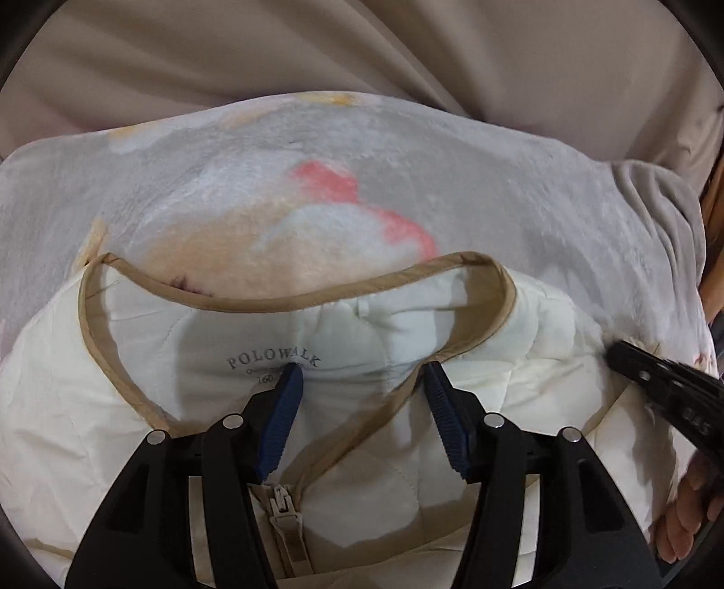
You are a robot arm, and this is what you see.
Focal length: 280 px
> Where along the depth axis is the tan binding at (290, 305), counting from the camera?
10.1cm
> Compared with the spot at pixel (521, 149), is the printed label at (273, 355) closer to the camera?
yes
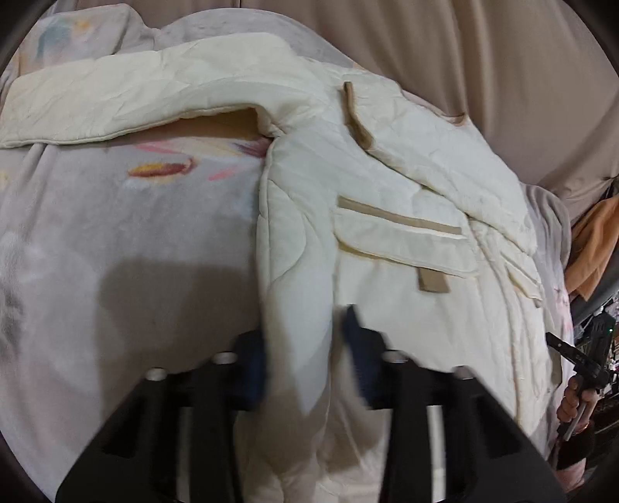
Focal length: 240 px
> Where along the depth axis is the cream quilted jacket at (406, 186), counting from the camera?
19.3cm
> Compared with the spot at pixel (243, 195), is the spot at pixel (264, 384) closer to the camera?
yes
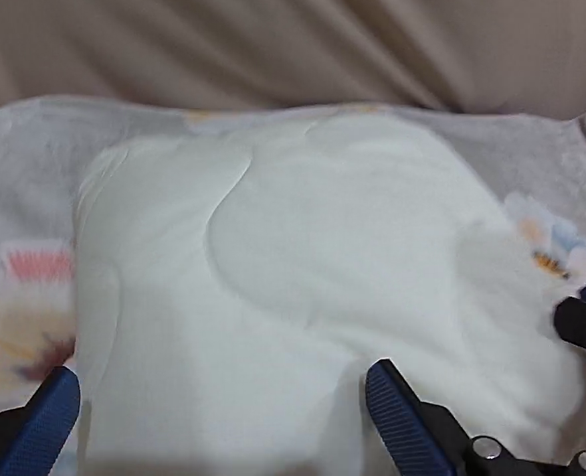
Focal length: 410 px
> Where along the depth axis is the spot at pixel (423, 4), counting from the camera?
40.4cm
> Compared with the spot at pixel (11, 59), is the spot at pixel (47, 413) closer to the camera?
yes
